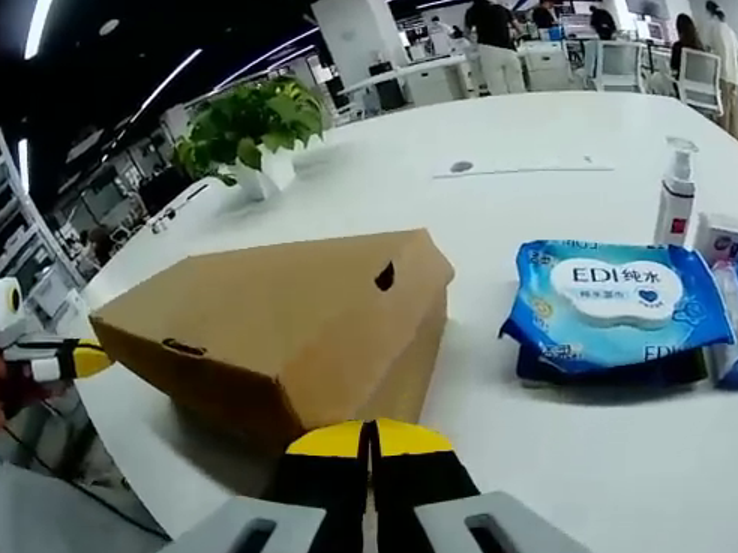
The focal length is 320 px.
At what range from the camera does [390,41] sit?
4154 mm

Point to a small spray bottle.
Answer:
[675, 198]

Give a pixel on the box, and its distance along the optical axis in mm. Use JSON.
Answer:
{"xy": [278, 325], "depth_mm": 123}

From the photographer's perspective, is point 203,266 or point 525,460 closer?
point 525,460

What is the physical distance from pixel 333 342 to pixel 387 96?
4.677 metres

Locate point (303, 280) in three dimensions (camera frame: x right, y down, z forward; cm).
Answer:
(-3.4, 0.2, 16.1)

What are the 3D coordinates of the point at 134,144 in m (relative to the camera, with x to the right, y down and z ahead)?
(-4.410, -2.515, 4.360)

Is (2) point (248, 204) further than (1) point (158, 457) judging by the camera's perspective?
Yes

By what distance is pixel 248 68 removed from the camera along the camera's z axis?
4939mm

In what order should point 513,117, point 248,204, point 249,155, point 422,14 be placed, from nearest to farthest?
point 249,155 < point 513,117 < point 248,204 < point 422,14

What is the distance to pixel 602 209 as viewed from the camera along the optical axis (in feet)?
0.952

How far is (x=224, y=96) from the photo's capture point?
1.696ft

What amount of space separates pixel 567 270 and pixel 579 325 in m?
0.055

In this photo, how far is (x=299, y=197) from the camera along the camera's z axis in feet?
2.081

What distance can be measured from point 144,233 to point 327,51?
17.363ft

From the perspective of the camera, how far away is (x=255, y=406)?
0.107 metres

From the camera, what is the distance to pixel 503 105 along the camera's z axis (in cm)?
70.8

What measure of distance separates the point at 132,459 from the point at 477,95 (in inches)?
126.42

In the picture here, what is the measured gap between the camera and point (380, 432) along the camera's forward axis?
95 mm
